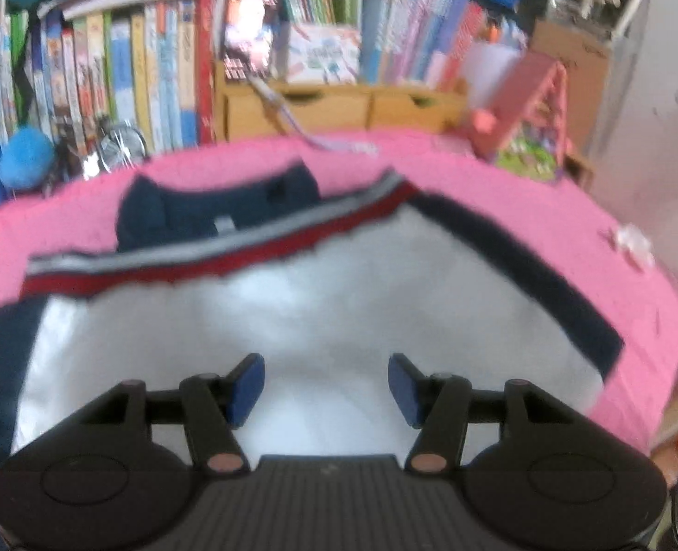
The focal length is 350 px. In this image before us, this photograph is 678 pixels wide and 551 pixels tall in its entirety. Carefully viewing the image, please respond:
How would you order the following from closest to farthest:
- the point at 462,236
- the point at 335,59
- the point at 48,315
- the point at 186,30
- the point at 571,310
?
1. the point at 48,315
2. the point at 571,310
3. the point at 462,236
4. the point at 186,30
5. the point at 335,59

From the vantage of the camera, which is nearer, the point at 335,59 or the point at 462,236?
the point at 462,236

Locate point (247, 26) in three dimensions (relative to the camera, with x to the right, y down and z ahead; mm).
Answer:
(-124, -347, 374)

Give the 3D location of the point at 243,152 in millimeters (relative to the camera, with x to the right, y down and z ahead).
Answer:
(-126, -163, 425)

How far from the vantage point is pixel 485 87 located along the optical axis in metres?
0.553

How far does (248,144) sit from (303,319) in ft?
1.035

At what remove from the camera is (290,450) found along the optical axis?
159mm

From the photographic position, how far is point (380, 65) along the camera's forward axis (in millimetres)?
494

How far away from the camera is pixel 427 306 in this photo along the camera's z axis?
0.807ft

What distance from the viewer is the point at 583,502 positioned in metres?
0.040

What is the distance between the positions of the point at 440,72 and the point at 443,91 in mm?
41

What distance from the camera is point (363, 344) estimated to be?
0.219m

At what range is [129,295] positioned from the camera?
0.203 metres

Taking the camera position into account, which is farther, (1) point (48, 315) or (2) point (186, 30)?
(2) point (186, 30)

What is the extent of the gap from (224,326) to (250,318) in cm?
1.9

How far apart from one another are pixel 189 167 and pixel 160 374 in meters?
0.295

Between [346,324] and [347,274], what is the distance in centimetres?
4.7

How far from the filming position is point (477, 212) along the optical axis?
10.47 inches

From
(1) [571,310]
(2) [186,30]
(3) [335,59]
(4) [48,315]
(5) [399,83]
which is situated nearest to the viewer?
(4) [48,315]

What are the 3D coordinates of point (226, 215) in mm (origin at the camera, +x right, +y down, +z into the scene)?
(-93, -50, 273)

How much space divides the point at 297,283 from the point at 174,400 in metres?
0.173

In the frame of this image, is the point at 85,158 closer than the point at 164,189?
No

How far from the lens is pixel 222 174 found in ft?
1.248
